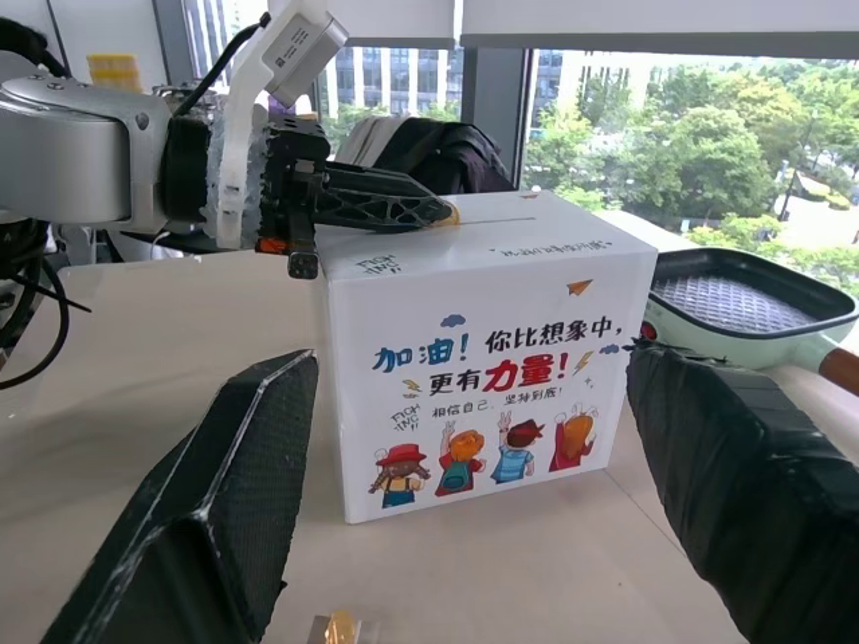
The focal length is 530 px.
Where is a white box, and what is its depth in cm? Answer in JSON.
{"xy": [481, 329], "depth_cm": 25.2}
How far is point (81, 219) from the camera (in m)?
0.233
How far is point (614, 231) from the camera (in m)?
0.282
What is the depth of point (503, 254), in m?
0.254
